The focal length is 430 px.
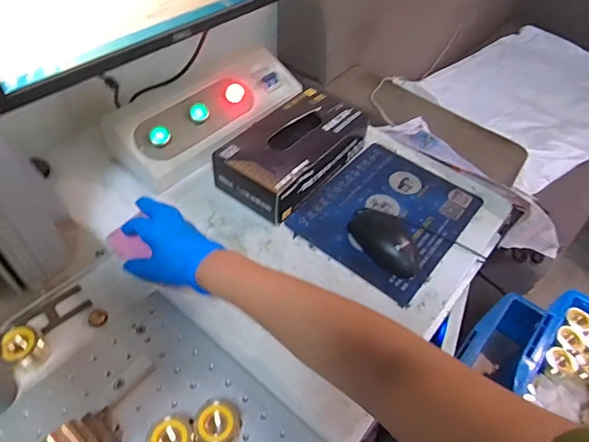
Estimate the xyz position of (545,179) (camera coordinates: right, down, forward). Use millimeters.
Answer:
(643, -106, 1108)

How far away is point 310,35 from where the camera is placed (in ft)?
3.362

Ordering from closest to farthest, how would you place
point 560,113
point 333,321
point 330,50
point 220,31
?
point 333,321, point 220,31, point 330,50, point 560,113

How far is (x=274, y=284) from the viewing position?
40.6 cm

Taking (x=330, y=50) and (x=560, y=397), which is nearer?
(x=560, y=397)

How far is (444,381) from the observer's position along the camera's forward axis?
32.3 cm

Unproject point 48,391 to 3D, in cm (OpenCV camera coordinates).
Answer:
(-24.8, 17.2, 43.6)

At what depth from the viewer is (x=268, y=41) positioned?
1.048 meters

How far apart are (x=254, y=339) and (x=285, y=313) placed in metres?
0.111

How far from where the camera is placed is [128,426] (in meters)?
0.418

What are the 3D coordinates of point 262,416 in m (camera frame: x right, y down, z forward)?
(-0.032, 0.195, 0.430)

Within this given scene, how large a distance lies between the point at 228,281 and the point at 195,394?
124 millimetres

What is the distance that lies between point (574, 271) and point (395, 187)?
3.807 feet

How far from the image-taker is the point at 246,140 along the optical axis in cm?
60.5

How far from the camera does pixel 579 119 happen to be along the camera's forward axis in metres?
1.280

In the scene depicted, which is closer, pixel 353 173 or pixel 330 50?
pixel 353 173

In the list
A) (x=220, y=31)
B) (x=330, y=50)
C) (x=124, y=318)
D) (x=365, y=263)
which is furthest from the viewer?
(x=330, y=50)

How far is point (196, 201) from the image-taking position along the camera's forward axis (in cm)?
60.6

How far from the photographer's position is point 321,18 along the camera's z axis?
100.2cm

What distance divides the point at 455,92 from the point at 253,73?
972 mm

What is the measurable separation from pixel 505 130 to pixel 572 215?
0.343 m

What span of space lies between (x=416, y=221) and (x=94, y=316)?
0.432 metres
